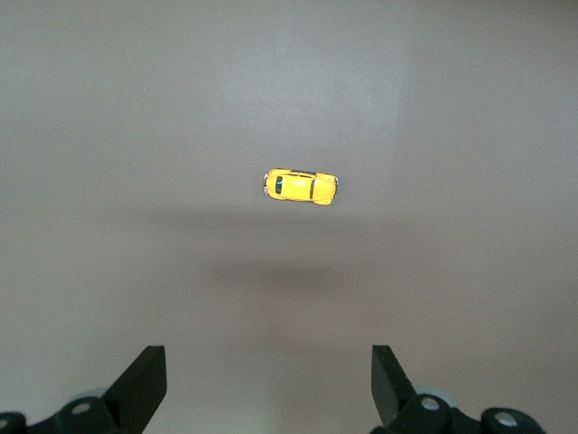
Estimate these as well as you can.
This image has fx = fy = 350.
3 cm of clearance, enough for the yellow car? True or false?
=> False
